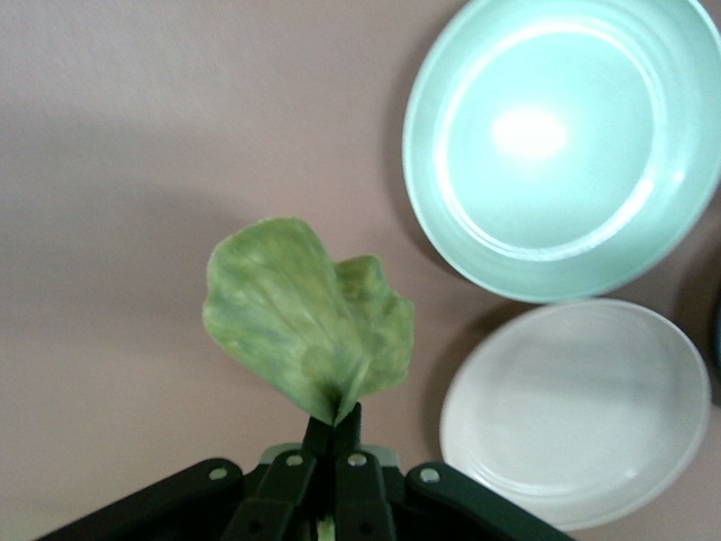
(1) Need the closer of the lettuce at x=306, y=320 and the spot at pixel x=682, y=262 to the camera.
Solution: the lettuce at x=306, y=320
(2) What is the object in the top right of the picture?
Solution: A pale mint-green plate
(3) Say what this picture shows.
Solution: A black gripper holds a green leaf, with two plates lying on a plain surface beside it.
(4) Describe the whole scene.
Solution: A black gripper reaches in from the bottom edge, holding what looks like a lettuce leaf above a plain pinkish-beige surface. On the right are a shiny mint-green plate and, below it, a white dish. A bright reflection shows on the green plate, and part of a dark object is just visible at the right edge.
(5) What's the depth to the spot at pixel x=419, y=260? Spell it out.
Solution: thirty centimetres
